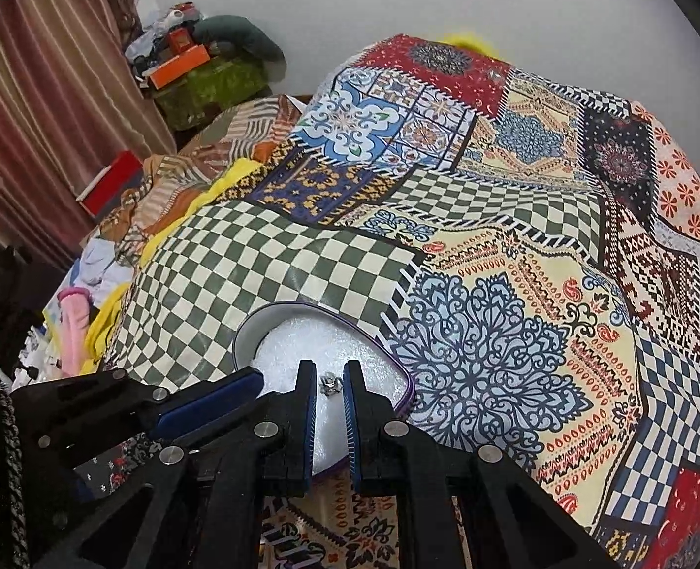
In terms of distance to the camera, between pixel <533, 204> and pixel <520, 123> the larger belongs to pixel <520, 123>.
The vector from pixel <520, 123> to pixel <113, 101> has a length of 1786 millimeters.
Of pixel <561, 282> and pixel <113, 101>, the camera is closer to pixel <561, 282>.
